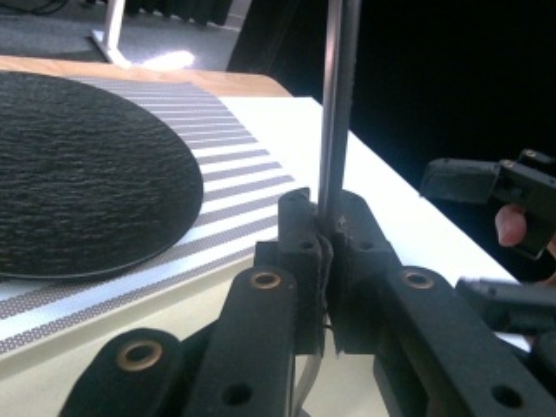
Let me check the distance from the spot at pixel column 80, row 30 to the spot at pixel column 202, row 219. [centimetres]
Approximately 189.1 centimetres.
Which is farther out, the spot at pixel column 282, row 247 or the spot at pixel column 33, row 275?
The spot at pixel column 33, row 275.
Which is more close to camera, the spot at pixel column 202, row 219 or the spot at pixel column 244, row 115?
The spot at pixel column 202, row 219.
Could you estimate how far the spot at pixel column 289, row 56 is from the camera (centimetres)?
Approximately 142.0 centimetres.
